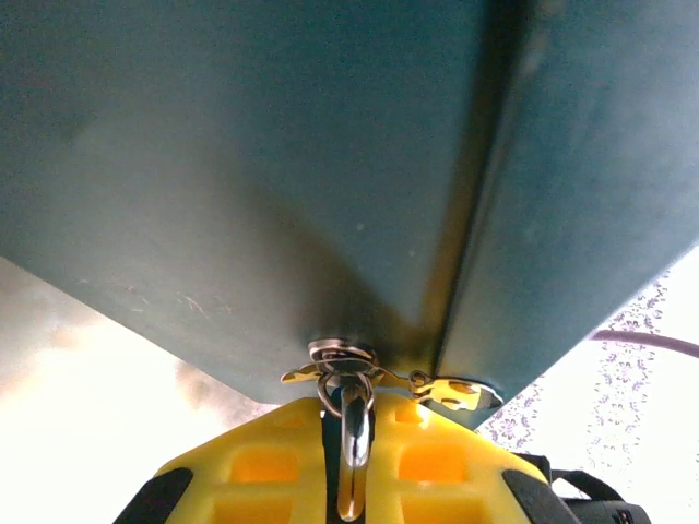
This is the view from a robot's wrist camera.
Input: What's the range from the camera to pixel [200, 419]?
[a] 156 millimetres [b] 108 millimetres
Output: a
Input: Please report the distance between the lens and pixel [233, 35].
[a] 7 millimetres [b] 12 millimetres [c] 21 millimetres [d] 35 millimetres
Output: d
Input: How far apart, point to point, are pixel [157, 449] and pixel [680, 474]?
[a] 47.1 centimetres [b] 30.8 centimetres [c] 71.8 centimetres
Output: c
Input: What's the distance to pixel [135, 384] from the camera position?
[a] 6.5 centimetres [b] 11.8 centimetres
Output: b
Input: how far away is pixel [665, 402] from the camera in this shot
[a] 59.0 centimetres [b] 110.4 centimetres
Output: a
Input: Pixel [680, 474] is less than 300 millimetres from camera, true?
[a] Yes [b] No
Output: b
